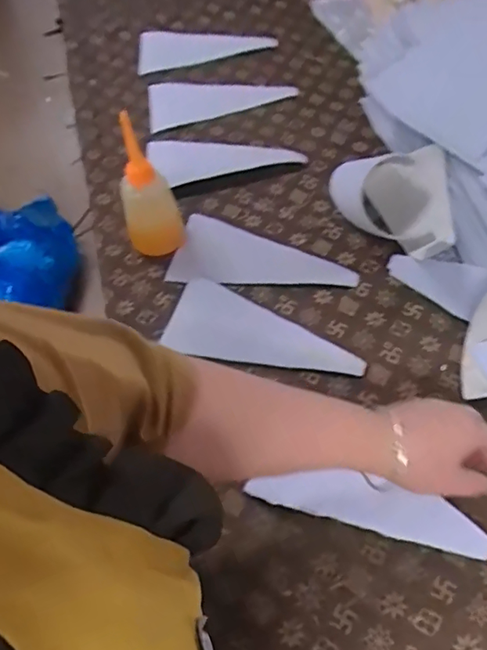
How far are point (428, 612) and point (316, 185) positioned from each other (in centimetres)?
51.2

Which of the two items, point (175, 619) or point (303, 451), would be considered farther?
point (303, 451)

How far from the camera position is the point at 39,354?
25.4cm

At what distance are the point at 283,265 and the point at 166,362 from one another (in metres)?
0.317

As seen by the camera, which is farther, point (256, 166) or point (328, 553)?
point (256, 166)

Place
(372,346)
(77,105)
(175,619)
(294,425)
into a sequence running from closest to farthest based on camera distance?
(175,619)
(294,425)
(372,346)
(77,105)

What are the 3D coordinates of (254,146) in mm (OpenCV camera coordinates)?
(16, -256, 736)

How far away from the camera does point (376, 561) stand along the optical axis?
0.471 meters

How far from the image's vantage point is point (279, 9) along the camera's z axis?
33.87 inches

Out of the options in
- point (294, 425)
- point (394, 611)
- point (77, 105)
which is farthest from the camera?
point (77, 105)

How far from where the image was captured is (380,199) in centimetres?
67.5

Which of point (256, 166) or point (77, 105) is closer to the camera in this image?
point (256, 166)

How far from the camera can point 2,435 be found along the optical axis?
0.193 meters

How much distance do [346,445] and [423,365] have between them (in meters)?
0.209

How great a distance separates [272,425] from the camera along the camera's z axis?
1.259ft

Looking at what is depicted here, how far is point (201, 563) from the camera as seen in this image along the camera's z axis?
47.4 centimetres

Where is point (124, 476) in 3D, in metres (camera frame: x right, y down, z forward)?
(-0.057, 0.073, 0.246)

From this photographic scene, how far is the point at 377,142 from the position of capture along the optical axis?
2.447 feet

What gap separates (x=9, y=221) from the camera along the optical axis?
1367mm

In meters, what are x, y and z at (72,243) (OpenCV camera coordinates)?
(-0.490, -0.232, 1.466)

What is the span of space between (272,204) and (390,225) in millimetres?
160

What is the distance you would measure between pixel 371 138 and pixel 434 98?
0.101 metres

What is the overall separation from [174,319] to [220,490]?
207 mm
